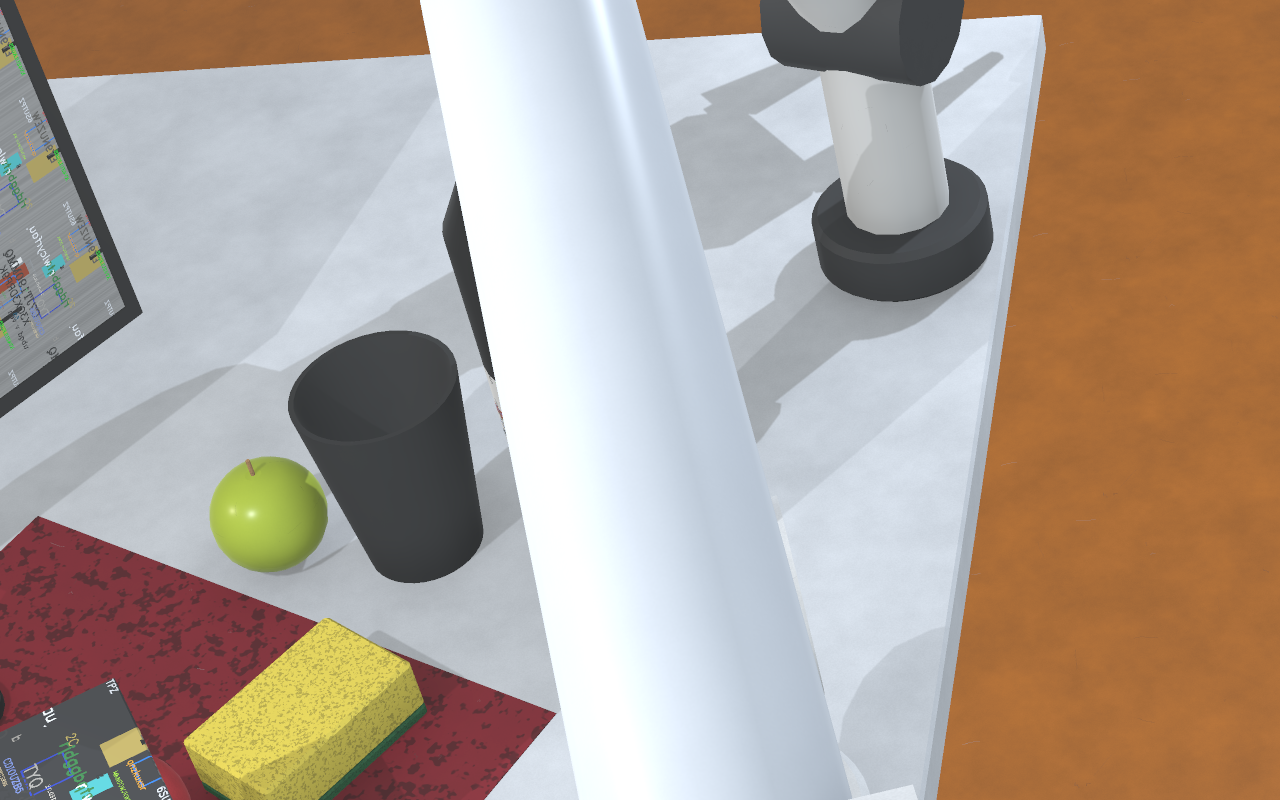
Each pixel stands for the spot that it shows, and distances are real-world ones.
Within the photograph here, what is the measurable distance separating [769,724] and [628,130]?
20.5cm

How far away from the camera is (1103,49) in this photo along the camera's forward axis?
3020mm

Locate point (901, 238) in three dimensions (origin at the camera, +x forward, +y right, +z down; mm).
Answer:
(1537, 148, -92)

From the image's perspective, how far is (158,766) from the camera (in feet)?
4.291

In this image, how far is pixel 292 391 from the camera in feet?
4.647

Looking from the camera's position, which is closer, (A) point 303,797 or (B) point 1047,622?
(A) point 303,797

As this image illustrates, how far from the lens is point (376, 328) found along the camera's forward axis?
5.360 ft

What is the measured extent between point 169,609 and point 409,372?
0.615ft

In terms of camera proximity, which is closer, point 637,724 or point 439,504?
point 637,724

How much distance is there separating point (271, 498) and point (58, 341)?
0.493ft

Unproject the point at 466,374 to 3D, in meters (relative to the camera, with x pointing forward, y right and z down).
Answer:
(1.582, -0.101, -0.015)

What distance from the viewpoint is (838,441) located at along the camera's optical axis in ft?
4.823

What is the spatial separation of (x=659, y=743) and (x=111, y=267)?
895mm

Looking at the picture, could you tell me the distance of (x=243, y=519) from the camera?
1.445 meters

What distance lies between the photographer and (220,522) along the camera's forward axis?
57.22 inches

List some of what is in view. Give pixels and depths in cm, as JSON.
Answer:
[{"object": "sponge", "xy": [308, 720], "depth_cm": 133.7}]

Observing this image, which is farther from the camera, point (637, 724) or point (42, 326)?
point (42, 326)

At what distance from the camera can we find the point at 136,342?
5.490ft
